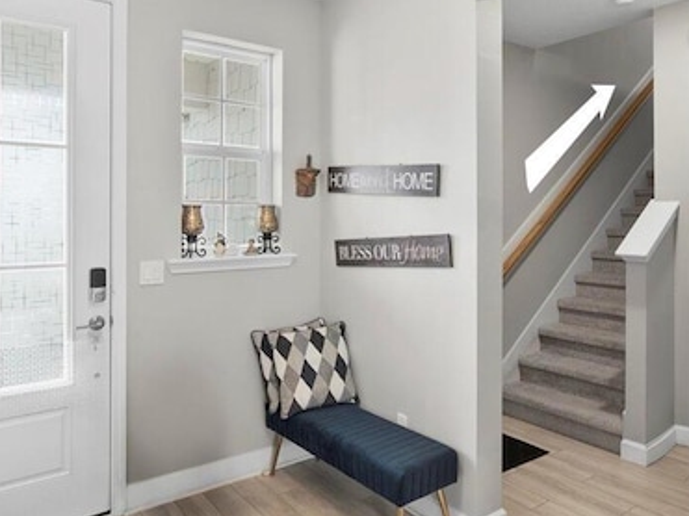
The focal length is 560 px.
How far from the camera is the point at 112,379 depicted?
268 centimetres

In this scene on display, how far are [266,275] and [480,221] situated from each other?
1293mm

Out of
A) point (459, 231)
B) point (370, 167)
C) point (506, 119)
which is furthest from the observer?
point (506, 119)

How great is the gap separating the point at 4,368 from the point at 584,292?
3.81 m

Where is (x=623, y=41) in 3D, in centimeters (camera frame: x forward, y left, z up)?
(472, -247, 192)

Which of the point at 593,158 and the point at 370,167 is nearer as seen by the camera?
the point at 370,167

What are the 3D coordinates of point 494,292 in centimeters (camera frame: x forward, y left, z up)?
(238, -65, -15)

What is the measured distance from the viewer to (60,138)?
250 cm

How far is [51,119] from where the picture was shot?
2.47 m

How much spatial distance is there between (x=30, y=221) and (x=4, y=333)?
471 mm

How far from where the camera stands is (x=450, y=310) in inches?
96.9

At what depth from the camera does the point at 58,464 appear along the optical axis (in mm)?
2582

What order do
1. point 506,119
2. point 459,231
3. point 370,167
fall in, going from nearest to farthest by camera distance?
point 459,231 < point 370,167 < point 506,119

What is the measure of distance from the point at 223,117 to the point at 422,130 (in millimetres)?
1155

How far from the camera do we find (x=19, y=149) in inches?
94.8

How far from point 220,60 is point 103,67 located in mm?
655

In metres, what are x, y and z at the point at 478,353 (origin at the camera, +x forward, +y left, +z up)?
(2.34, -0.57, -0.40)

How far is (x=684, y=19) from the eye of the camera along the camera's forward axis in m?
3.07

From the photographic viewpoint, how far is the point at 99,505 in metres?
2.68

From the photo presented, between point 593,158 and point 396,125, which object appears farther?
point 593,158

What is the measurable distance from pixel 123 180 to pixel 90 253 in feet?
1.18

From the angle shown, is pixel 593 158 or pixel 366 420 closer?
pixel 366 420

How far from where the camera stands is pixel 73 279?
101 inches
